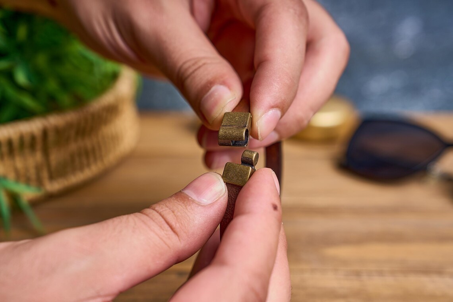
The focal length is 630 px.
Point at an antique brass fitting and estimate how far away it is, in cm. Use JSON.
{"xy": [241, 169], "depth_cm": 23.5}
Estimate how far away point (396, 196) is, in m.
0.368
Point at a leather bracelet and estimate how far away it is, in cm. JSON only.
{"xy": [248, 159], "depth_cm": 23.4}
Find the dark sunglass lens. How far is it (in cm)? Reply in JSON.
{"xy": [391, 149], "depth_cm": 41.9}
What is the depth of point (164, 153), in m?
0.427
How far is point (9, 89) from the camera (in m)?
0.341
